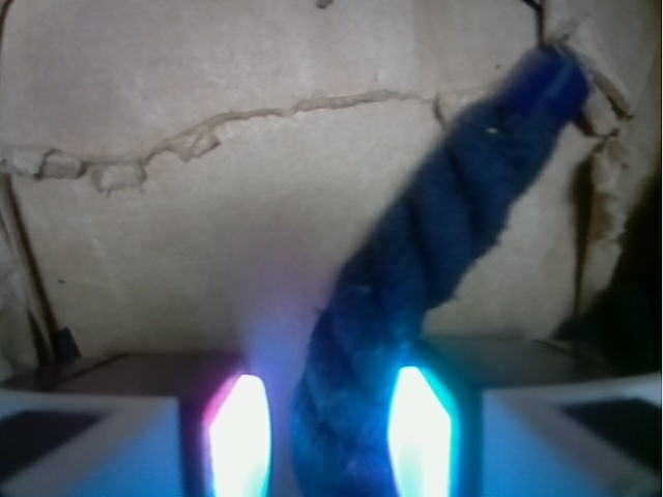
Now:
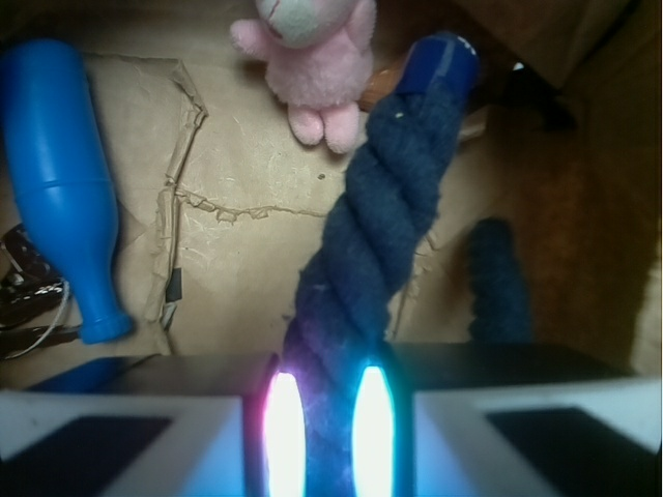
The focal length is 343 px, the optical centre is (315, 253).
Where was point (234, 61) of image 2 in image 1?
out of view
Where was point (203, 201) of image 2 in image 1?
[48, 156]
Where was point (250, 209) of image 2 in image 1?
[170, 140]
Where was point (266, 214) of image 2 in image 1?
[215, 140]
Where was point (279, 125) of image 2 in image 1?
out of view
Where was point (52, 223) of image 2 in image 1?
out of view
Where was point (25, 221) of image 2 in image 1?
out of view
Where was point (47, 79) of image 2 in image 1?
out of view
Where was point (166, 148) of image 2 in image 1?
out of view
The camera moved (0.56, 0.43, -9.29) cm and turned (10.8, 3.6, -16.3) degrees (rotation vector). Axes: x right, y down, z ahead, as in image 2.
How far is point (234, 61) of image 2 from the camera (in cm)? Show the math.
Same point in image 1: out of view, so can't triangulate
Estimated depth ≈ 15.1 cm
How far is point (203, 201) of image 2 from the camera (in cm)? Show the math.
Same point in image 1: (48, 156)
Lens distortion: too large to triangulate
Estimated depth ≈ 14.8 cm
